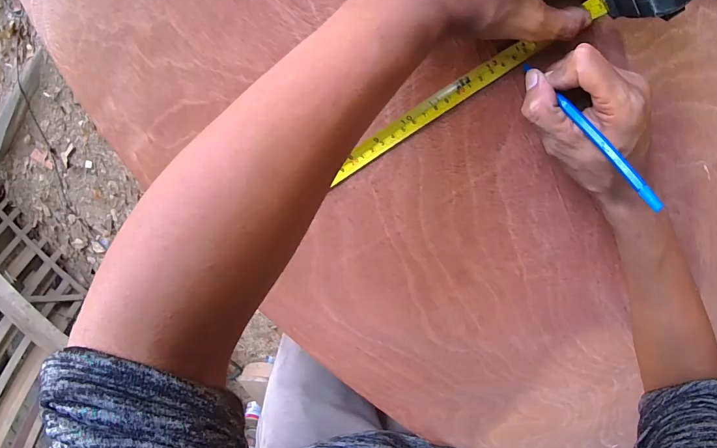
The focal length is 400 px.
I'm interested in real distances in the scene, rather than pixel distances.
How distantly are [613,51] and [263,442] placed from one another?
2.111ft

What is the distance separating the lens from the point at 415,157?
0.30m

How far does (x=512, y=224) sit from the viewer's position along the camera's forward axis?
0.33 metres

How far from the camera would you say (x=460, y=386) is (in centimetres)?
45.5

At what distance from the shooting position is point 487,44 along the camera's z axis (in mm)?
250

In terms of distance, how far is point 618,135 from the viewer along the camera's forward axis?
0.662 feet

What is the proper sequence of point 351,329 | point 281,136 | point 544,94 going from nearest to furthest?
1. point 281,136
2. point 544,94
3. point 351,329

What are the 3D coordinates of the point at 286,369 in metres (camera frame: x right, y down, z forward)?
(-0.117, 0.233, 0.604)

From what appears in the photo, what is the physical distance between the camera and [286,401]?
547 millimetres

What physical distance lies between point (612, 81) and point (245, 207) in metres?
0.21

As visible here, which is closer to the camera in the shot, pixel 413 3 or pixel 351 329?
pixel 413 3

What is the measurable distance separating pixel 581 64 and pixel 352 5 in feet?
0.45

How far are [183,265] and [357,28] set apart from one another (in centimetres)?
13.9

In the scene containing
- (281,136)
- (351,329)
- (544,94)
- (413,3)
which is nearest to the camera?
(281,136)

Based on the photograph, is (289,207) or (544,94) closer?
(289,207)

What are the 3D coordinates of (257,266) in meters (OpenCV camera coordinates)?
(-0.045, 0.019, 0.173)

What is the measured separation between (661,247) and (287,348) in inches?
22.11

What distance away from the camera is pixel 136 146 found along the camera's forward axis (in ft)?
1.09

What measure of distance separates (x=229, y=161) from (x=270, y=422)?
511mm

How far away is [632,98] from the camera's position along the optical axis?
0.19 meters

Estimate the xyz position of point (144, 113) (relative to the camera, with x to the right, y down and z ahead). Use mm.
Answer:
(-196, -93, 315)

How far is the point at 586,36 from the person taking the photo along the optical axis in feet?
0.76
